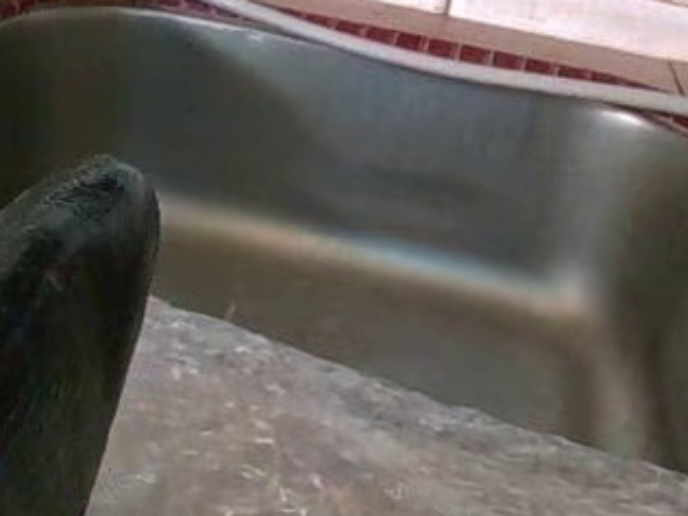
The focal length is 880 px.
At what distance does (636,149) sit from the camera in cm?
48.2

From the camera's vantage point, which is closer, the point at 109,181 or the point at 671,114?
the point at 109,181

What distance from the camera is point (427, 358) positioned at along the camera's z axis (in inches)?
20.36

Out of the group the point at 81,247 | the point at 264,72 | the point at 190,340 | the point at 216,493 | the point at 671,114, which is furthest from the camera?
the point at 264,72

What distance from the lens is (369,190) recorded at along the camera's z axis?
0.553 m

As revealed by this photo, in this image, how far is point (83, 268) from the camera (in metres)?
0.081

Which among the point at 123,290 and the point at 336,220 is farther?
the point at 336,220

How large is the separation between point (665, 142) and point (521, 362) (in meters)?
0.150

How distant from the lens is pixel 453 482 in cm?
17.5

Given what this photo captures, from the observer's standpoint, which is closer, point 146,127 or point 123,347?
point 123,347

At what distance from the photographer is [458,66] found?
0.498 m

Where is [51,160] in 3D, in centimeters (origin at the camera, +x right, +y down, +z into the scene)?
(-18.2, -6.1, 54.1)

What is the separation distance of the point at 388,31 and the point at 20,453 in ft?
1.603

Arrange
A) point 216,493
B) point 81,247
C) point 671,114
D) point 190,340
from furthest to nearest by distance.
point 671,114, point 190,340, point 216,493, point 81,247

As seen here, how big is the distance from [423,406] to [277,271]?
0.373 meters

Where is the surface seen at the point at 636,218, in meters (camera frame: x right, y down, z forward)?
(0.163, -0.022, 0.490)

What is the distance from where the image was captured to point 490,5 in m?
0.571

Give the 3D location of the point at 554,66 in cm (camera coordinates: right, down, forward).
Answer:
(12.5, -11.4, 51.3)

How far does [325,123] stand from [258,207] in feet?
0.251

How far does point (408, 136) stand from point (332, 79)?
5.8cm

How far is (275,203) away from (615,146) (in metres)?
0.215

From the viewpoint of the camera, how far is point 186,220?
0.578 metres

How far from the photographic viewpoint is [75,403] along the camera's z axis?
7.9 cm
